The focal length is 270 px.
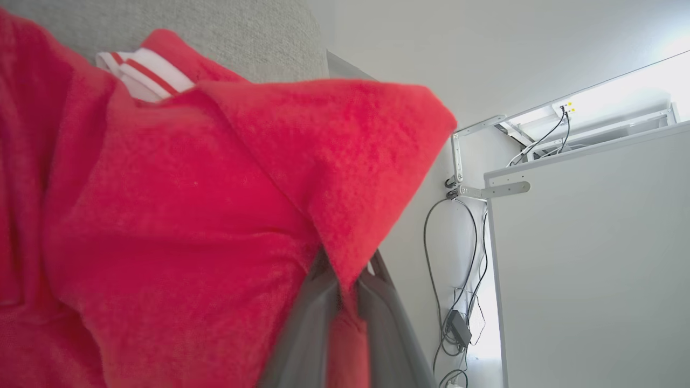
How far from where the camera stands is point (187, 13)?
182mm

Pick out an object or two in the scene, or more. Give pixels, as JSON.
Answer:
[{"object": "red shirt", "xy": [161, 215]}]

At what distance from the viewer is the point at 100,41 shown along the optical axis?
0.465 feet

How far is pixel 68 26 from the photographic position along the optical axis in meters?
0.133
